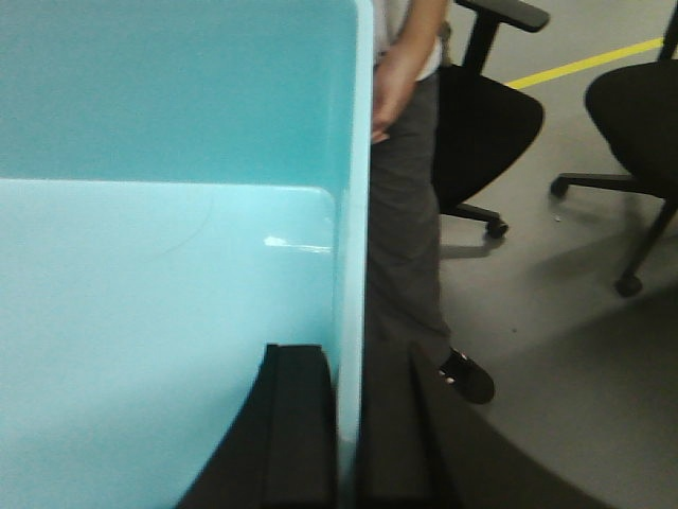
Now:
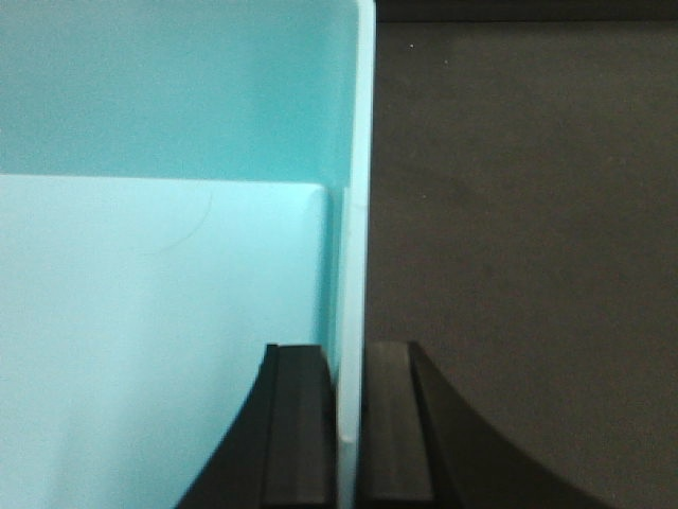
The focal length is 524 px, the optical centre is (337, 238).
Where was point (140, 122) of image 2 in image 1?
[152, 130]
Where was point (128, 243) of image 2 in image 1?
[140, 246]
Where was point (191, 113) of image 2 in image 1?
[201, 121]
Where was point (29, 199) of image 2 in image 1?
[44, 204]
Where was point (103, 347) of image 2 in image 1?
[116, 347]
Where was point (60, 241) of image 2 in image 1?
[75, 244]
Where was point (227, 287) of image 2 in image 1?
[235, 289]
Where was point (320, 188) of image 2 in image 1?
[320, 190]
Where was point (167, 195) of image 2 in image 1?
[178, 200]
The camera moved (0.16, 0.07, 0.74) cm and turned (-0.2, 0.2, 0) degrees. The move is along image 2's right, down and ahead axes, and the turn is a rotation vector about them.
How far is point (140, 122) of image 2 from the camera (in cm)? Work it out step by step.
Same point in image 1: (152, 130)
Lens distortion: small
Without the rotation = (152, 130) rotated by (0.2, -0.2, 0) degrees = (150, 128)
Shift in x = 150 - 140 = 10 px
Pixels from centre = 150 - 337 = -187 px
Depth = (focal length * move right - pixels from centre * move ahead) / shift = (524 * 0.16 - (-187) * 0.74) / 10 = (83.84 - (-138.38)) / 10 = 222.22 / 10 = 22.2 cm
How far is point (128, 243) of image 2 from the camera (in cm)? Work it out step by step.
Same point in image 1: (140, 246)
Lens distortion: small
Without the rotation = (140, 246) rotated by (0.2, -0.2, 0) degrees = (138, 244)
Shift in x = 138 - 128 = 10 px
Pixels from centre = 138 - 337 = -199 px
Depth = (focal length * move right - pixels from centre * move ahead) / shift = (524 * 0.16 - (-199) * 0.74) / 10 = (83.84 - (-147.26)) / 10 = 231.1 / 10 = 23.1 cm
